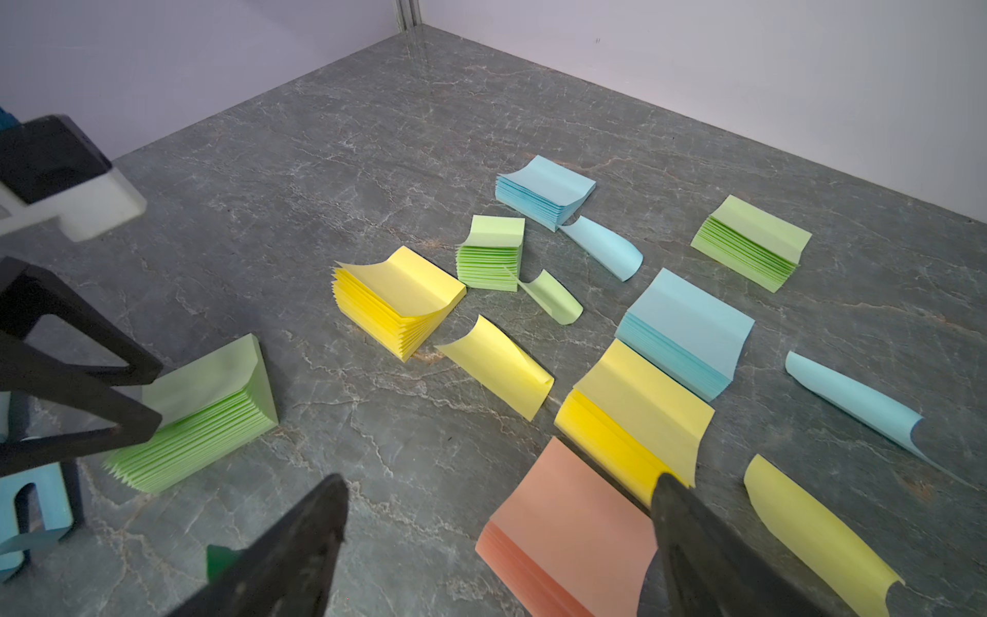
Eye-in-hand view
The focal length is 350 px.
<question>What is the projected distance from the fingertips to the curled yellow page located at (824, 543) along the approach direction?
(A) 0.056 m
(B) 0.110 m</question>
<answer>(A) 0.056 m</answer>
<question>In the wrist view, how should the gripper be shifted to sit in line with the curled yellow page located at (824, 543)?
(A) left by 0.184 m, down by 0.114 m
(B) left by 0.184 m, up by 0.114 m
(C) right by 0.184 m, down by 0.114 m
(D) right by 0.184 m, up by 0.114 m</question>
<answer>(C) right by 0.184 m, down by 0.114 m</answer>
